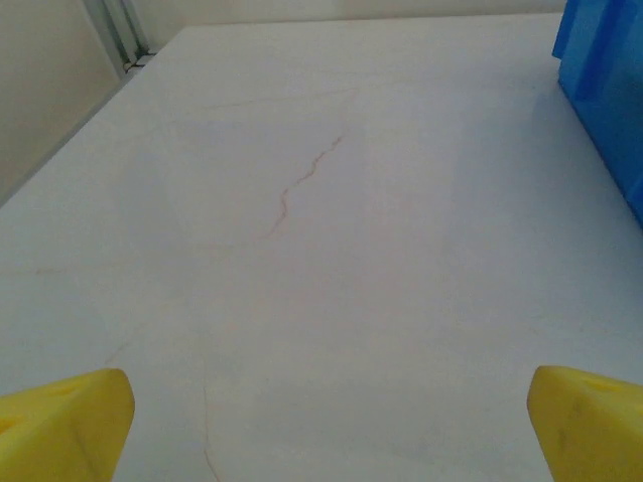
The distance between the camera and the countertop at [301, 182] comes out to 23.9cm.
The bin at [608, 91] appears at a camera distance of 21.2cm.
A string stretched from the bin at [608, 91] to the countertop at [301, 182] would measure 17.6cm.
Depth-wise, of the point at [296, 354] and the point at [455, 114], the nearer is the point at [296, 354].
